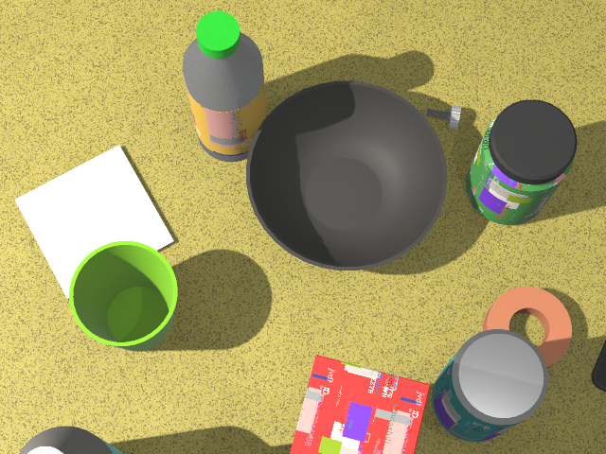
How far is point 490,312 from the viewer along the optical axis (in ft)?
2.87

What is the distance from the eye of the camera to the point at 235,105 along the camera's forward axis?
32.12 inches

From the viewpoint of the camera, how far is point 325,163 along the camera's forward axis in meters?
0.92

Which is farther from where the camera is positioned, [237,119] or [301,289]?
[301,289]

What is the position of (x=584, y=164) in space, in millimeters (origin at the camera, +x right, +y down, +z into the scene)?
(236, -53, 930)

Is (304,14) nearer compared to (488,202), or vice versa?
(488,202)

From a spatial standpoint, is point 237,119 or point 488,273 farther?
point 488,273

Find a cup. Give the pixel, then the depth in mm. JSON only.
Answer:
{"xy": [124, 296], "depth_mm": 890}

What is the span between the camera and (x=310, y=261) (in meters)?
0.85

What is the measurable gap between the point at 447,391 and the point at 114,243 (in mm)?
265

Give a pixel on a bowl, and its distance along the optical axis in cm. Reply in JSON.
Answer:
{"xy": [347, 175], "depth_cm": 92.1}

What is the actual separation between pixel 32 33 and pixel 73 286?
0.27 meters

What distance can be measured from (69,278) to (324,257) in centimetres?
20.6

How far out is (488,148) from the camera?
0.83 meters

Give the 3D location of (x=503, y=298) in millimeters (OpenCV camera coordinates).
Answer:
(158, 56, 877)

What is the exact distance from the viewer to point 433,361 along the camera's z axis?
0.88m

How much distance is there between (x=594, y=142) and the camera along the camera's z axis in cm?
93.6

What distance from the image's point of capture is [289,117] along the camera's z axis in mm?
899

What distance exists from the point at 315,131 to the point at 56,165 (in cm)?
21.8
